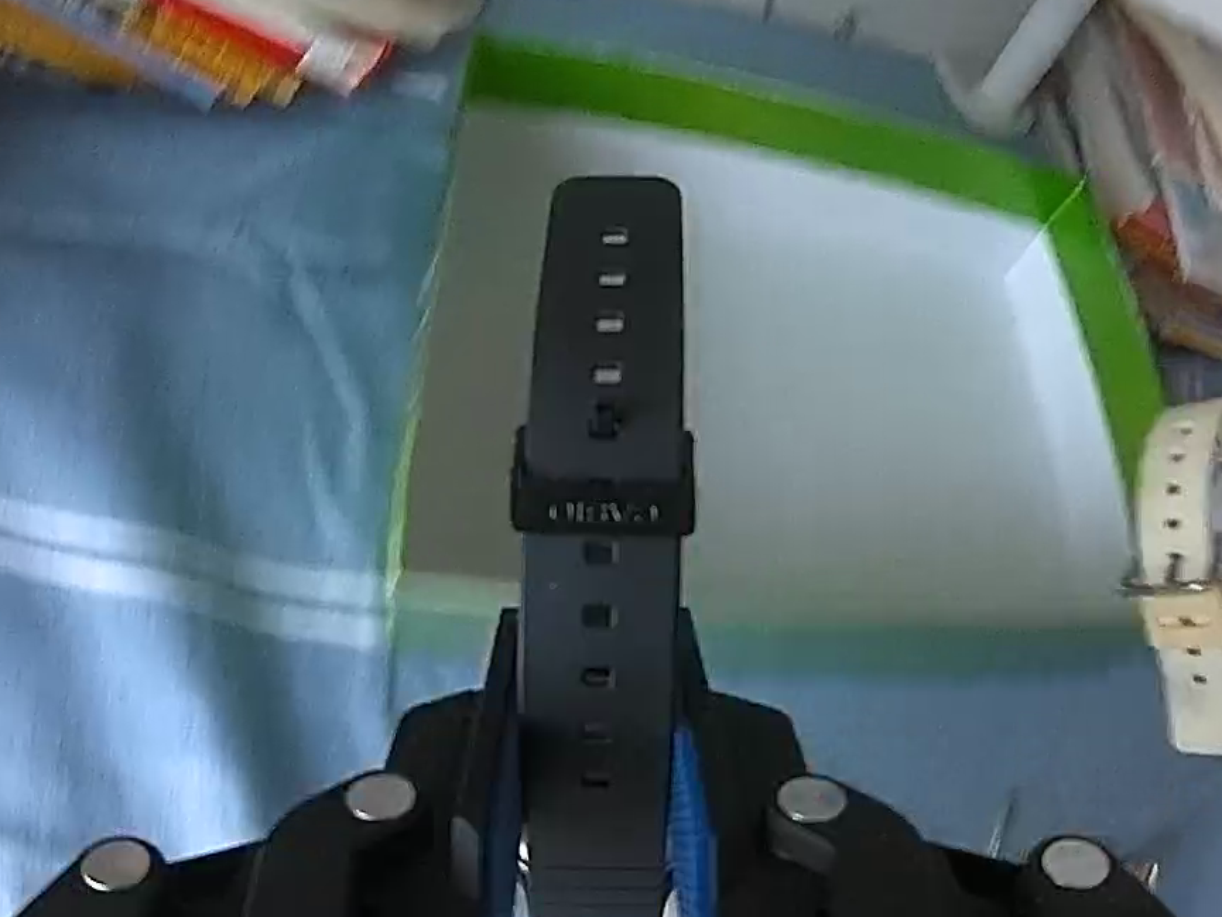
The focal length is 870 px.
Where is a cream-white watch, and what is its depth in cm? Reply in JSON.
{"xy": [1205, 635], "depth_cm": 14.6}
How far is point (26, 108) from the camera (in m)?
0.32
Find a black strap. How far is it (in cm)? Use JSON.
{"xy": [601, 475], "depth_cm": 9.4}
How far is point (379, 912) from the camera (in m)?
0.07
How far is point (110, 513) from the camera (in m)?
0.25
